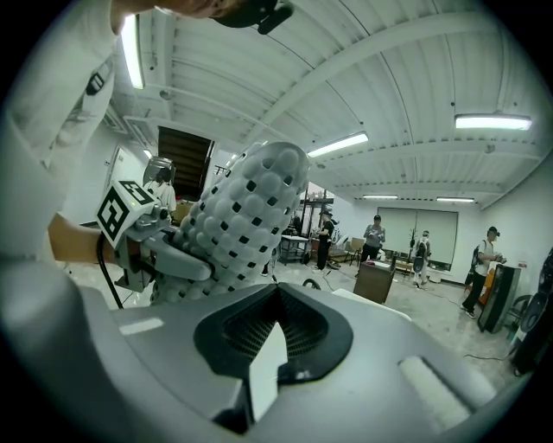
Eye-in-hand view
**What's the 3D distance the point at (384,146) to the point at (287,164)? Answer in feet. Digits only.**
9

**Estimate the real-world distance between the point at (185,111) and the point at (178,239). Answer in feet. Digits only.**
10

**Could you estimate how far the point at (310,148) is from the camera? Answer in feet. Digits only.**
9

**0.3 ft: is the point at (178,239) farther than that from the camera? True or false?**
true

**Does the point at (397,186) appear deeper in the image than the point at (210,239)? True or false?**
true

